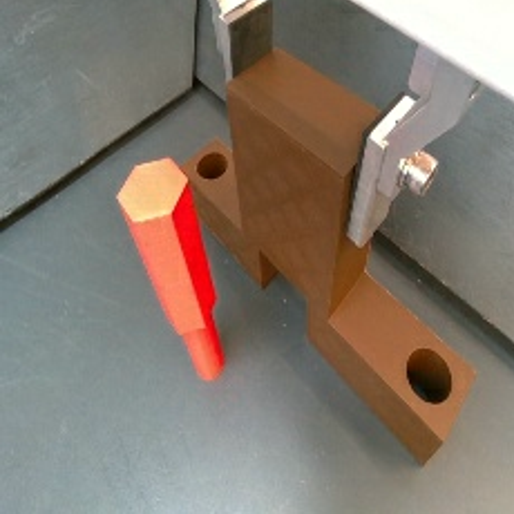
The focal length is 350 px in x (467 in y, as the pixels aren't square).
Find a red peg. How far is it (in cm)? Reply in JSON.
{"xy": [155, 202], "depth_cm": 10.9}
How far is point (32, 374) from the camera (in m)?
0.189
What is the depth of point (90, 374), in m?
0.189
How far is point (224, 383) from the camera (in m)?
0.184
